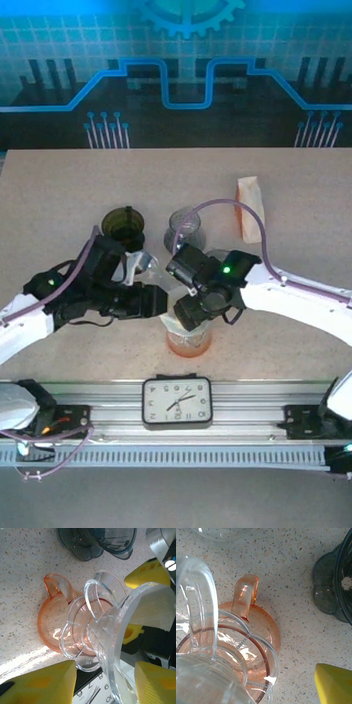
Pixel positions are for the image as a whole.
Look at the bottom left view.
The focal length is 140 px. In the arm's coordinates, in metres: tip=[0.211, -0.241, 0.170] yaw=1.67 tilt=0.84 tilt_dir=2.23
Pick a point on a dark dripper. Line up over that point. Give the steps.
Dark dripper: pixel (95, 542)
Spot straight below the gripper: (104, 668)
Gap right in the picture ≈ 0.056 m (measured in the arm's xy plane; from this camera angle, the point appears left of the landing spot)
Gap up in the picture ≈ 0.121 m
Picture right, in the arm's axes = (cos(yaw), sin(yaw)) = (cos(1.67), sin(1.67)) = (-0.099, 0.995)
Picture up, in the arm's axes = (-sin(yaw), cos(yaw)) = (-0.995, -0.099)
Move = gap right · picture right + gap up · picture up = 0.056 · (-0.099, 0.995) + 0.121 · (-0.995, -0.099) = (-0.126, 0.044) m
Target = tip + move = (0.211, -0.241) + (-0.126, 0.044) = (0.085, -0.197) m
Length of the move = √((-0.126)² + 0.044²) = 0.133 m
Already lined up (within 0.02 m)? 0.133 ≥ 0.02, so no
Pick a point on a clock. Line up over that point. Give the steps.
Clock: pixel (92, 693)
Spot straight below the gripper: (104, 668)
Gap right in the picture ≈ 0.089 m (measured in the arm's xy plane; from this camera angle, the point appears left of the landing spot)
Gap up in the picture ≈ -0.116 m
Picture right, in the arm's axes = (cos(yaw), sin(yaw)) = (cos(1.67), sin(1.67)) = (-0.099, 0.995)
Picture up, in the arm's axes = (-sin(yaw), cos(yaw)) = (-0.995, -0.099)
Move = gap right · picture right + gap up · picture up = 0.089 · (-0.099, 0.995) + (-0.116) · (-0.995, -0.099) = (0.107, 0.100) m
Target = tip + move = (0.211, -0.241) + (0.107, 0.100) = (0.318, -0.141) m
Length of the move = √(0.107² + 0.100²) = 0.146 m
Already lined up (within 0.02 m)? 0.146 ≥ 0.02, so no
